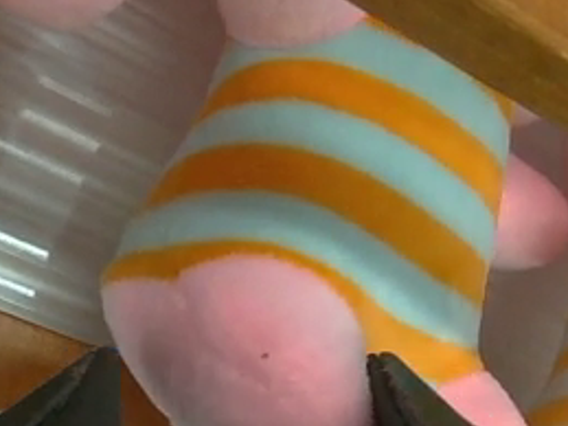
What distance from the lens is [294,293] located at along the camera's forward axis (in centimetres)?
13.0

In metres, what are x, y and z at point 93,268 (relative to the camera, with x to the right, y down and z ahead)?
(-0.047, 0.014, 0.210)

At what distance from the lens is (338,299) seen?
0.135 m

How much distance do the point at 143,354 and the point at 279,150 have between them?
40 millimetres

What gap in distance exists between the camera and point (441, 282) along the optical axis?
14.9cm

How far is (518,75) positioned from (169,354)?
74 mm

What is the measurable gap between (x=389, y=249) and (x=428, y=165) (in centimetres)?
1.7

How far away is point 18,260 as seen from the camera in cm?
19.8

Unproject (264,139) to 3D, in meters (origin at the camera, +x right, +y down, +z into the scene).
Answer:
(-0.003, -0.012, 0.145)

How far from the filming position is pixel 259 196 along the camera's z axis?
0.459 ft

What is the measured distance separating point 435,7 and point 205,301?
68mm

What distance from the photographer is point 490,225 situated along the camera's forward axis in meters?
0.162

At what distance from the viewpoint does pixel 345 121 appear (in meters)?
0.146

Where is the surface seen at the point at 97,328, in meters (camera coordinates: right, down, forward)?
(-0.044, 0.027, 0.201)

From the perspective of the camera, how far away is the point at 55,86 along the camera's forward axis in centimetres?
21.4

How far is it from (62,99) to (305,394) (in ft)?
0.391

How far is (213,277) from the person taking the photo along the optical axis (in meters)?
0.132

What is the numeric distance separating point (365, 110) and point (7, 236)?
9.6 cm
